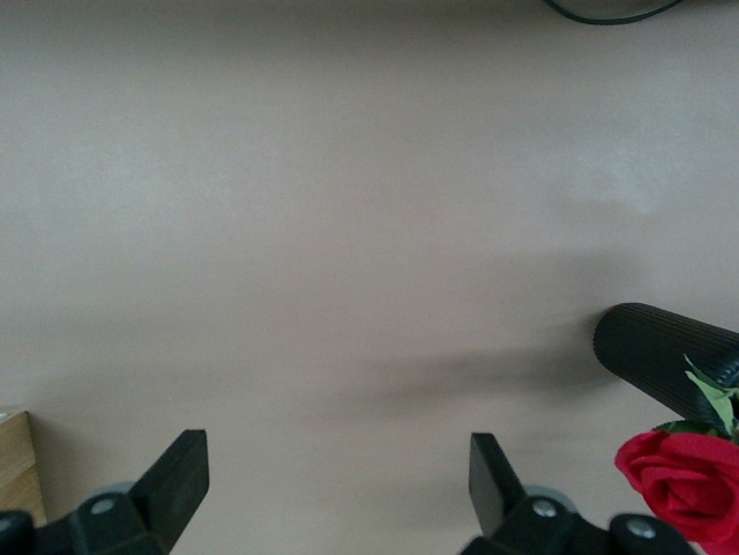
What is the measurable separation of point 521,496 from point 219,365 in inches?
20.79

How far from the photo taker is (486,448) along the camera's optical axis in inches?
5.25

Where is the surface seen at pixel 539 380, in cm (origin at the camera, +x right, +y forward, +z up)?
(21.9, 58.4, -13.3)

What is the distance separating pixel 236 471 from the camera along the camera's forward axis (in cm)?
60.2

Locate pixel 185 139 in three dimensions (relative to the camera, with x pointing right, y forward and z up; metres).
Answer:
(-0.230, 0.546, 0.172)

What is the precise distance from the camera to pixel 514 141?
54.5 cm

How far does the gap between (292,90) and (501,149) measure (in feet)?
0.867

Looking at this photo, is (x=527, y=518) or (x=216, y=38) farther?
(x=216, y=38)

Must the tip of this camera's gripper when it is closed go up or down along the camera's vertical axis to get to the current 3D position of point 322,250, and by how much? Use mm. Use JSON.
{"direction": "up", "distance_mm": 96}

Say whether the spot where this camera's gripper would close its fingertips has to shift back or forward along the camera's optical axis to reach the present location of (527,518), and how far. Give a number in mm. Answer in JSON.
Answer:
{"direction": "back", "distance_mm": 62}

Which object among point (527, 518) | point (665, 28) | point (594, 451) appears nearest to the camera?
point (527, 518)

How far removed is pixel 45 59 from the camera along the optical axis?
53.5 centimetres

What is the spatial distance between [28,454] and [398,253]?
0.559 m

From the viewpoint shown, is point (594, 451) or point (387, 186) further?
point (594, 451)

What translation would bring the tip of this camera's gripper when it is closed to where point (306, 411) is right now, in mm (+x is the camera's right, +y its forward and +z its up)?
(-76, 427, -114)

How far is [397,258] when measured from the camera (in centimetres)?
56.4

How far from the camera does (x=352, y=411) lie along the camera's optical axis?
59.1 centimetres

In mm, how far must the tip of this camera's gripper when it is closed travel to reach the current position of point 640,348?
418

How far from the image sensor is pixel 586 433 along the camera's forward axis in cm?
59.3

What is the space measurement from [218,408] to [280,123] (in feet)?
1.234

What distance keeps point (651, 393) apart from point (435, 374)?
0.794ft

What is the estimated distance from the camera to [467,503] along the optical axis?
1.992 feet

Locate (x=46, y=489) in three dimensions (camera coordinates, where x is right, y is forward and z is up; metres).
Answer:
(-0.446, 0.606, -0.287)

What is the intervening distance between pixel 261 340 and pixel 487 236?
318mm

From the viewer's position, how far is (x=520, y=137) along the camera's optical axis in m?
0.545

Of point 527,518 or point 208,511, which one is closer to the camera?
point 527,518

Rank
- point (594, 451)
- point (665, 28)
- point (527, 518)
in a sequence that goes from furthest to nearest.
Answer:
point (594, 451) → point (665, 28) → point (527, 518)
